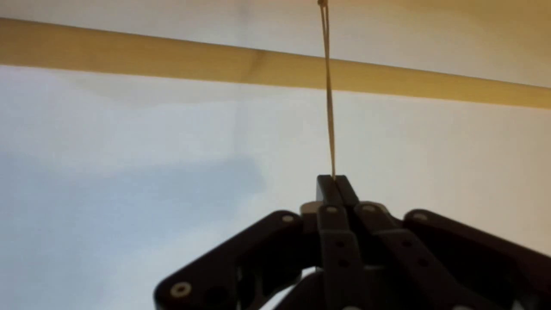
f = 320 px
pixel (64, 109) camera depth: 17.6 cm
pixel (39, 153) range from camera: 16.9 cm
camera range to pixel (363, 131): 27.8 cm
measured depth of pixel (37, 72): 17.2 cm
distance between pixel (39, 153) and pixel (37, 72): 4.4 cm
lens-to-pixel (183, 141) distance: 20.3 cm
